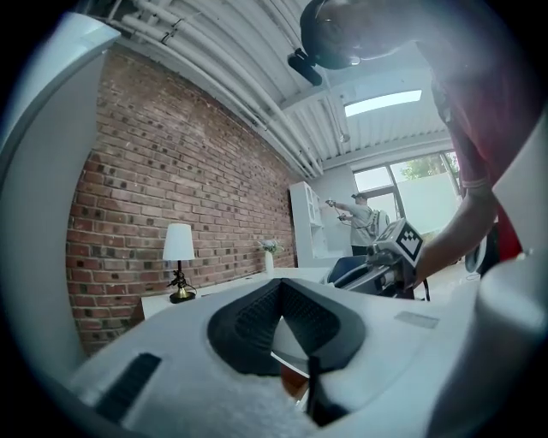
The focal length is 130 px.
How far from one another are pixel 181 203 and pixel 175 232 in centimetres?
28.9

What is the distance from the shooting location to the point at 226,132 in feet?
3.663

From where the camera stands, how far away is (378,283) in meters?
0.161

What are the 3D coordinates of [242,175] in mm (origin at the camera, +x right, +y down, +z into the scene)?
(-342, -432, 1233)

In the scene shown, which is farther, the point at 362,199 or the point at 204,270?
the point at 362,199

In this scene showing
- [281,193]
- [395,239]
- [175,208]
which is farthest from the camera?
[281,193]

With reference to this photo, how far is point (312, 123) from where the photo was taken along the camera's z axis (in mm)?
1818

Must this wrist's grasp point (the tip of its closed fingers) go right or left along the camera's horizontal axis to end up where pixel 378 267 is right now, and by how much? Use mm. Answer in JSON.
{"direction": "right", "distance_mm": 166}

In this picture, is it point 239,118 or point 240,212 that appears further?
point 239,118

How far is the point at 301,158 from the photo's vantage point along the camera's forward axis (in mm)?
2170

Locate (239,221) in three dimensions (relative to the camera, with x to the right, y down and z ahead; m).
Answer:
(-0.330, 0.019, 1.106)

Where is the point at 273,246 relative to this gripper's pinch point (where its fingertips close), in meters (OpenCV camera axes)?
(-0.040, 0.198, 1.040)

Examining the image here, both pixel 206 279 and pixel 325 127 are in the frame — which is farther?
pixel 325 127

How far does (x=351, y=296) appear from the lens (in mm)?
75

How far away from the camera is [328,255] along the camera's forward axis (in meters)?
1.778

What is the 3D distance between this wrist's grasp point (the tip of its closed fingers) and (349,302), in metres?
0.057

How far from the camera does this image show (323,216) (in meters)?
2.656

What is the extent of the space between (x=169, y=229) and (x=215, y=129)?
101.2cm

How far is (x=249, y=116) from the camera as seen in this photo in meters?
1.353

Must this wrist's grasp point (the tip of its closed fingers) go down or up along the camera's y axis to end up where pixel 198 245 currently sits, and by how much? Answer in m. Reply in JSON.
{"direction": "down", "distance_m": 0.118}

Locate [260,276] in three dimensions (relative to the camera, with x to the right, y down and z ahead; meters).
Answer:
(-0.135, 0.476, 1.010)

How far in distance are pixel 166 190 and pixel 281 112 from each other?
4.765 ft

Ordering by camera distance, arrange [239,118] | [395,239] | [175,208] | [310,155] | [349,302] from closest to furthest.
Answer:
1. [349,302]
2. [395,239]
3. [175,208]
4. [239,118]
5. [310,155]

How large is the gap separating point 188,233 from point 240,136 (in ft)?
4.055

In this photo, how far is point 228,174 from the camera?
1079mm

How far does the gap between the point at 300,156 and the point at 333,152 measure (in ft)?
3.256

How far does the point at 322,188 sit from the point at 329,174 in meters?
0.382
